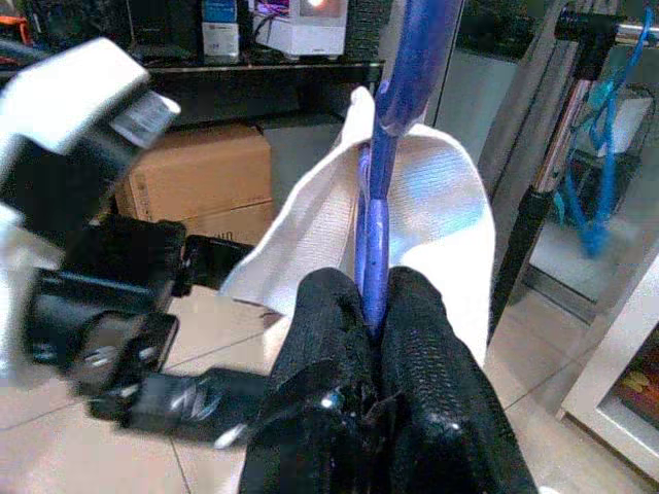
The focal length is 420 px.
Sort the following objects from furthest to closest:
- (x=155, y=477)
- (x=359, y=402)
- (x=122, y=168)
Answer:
1. (x=155, y=477)
2. (x=122, y=168)
3. (x=359, y=402)

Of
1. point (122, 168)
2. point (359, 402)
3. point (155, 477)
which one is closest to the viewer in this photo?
point (359, 402)

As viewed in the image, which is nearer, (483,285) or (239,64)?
(483,285)

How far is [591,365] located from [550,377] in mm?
178

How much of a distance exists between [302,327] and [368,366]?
0.043ft

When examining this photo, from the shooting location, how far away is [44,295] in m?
0.125

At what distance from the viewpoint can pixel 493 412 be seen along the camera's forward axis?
0.061m

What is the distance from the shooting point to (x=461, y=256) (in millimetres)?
134

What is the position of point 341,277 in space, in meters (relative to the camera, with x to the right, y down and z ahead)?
(0.003, 0.007, 0.086)

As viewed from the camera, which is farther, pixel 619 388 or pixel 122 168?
pixel 619 388

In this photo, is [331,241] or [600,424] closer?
[331,241]

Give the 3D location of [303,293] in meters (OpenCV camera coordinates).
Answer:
(-0.005, 0.010, 0.081)

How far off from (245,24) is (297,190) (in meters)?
1.206

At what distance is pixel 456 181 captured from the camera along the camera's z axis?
12.3 cm

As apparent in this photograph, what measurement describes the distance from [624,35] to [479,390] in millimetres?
458

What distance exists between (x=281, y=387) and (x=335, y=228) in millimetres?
80

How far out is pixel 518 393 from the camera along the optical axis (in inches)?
40.11

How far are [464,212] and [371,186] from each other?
0.055m

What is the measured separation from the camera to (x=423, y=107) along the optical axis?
7.2 centimetres

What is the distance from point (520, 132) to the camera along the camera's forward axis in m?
1.071

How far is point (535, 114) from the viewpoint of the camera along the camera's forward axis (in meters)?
1.029

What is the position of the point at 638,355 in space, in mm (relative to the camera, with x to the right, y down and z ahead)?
(626, 233, 843)

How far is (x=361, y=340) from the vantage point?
0.071 meters
